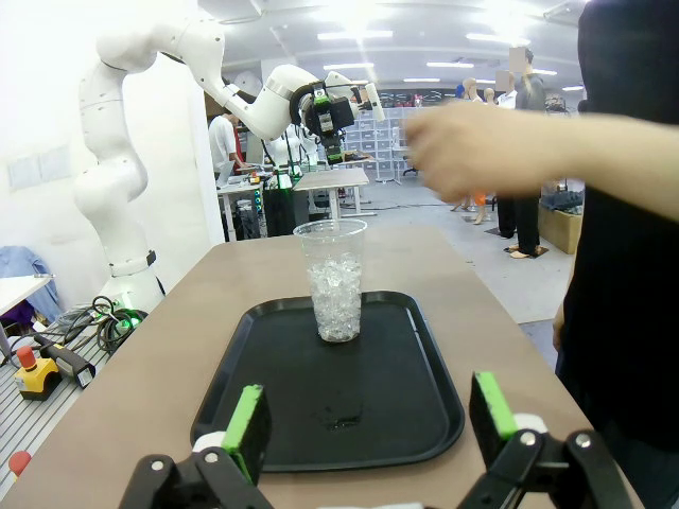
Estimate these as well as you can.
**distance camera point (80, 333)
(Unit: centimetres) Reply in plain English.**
The distance from the camera to point (80, 333) is 80.7 centimetres.

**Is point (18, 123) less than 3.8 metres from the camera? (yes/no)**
Yes.

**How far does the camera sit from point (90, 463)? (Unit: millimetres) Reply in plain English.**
Point (90, 463) appears at a camera distance of 294 millimetres.

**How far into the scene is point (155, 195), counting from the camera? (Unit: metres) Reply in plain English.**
The camera is separated from point (155, 195) by 1.881 metres.

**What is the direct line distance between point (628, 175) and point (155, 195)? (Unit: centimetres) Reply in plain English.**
Point (628, 175) and point (155, 195) sit about 204.0 centimetres from each other.

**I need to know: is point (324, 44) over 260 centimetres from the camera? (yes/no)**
Yes.

